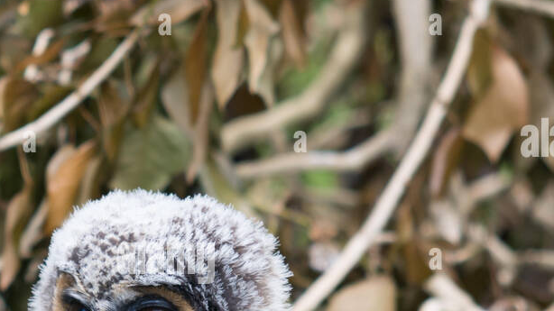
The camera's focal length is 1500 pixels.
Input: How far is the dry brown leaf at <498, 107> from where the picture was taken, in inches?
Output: 33.7 in
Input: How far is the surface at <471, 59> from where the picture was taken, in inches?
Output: 34.0 in
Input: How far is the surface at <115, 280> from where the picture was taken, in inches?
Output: 24.1 in
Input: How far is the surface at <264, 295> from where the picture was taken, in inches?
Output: 25.2 in
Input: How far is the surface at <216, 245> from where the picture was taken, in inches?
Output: 24.3 in
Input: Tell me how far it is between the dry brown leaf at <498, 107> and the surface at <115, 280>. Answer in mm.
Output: 338 mm
